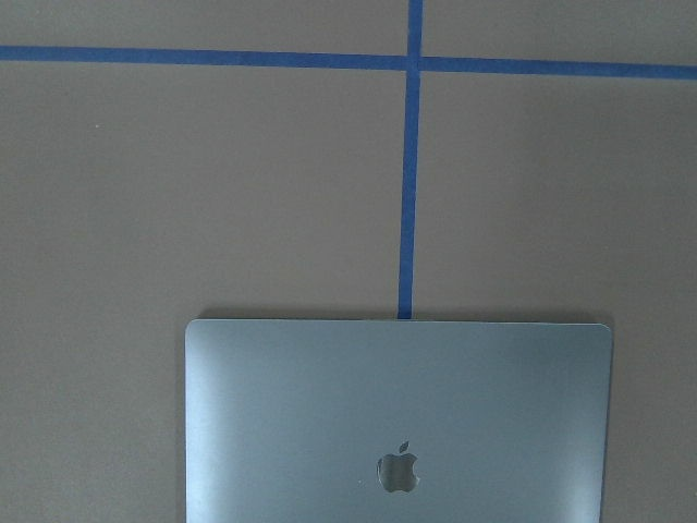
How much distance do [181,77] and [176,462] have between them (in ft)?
0.92

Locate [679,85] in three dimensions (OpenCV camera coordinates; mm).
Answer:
(238, -128, 362)

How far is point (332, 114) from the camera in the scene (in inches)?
14.14

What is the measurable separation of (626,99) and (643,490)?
29.4 cm

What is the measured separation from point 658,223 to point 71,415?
1.489 ft

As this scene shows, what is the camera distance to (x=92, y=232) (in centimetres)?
36.2

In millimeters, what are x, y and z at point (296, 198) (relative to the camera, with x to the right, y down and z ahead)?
(-37, -47, 364)

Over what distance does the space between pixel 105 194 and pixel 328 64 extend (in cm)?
18.3

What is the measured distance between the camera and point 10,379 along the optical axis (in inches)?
14.52

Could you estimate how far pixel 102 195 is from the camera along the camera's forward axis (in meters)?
0.36

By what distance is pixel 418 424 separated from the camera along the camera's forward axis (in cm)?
36.7

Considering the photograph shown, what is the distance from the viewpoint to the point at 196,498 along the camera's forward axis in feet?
1.21

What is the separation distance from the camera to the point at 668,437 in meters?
0.38

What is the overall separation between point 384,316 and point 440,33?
0.674ft

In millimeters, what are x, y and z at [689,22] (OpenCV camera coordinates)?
(245, -173, 359)

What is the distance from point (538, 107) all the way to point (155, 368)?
0.34 metres

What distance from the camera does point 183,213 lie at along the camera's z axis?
36.3cm

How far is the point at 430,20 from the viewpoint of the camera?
1.166ft
